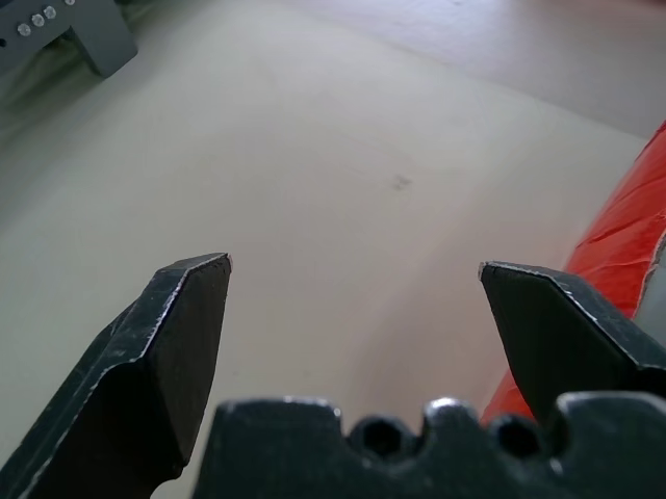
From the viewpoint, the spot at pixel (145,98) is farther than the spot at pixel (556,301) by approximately 196 millimeters.
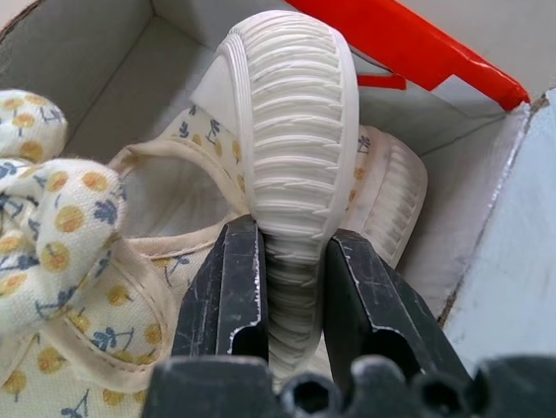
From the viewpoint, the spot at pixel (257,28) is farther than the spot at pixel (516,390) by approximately 47 millimeters.
